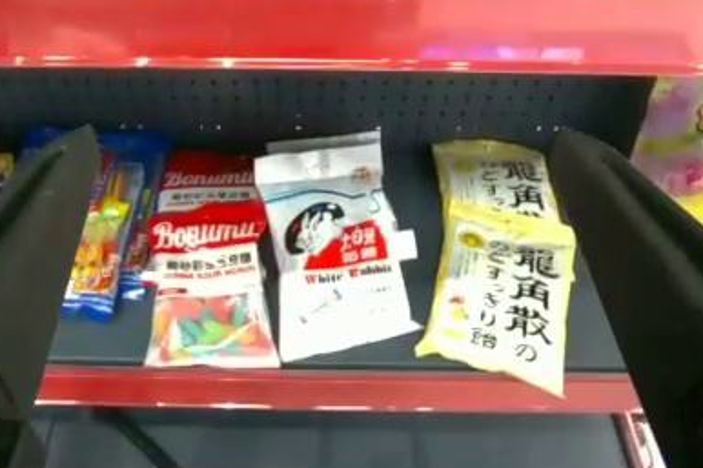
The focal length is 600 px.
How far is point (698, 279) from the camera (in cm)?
8.3
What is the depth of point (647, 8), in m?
0.253
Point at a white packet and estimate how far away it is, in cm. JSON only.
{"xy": [345, 312], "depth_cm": 58.7}
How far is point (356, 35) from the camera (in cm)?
25.6
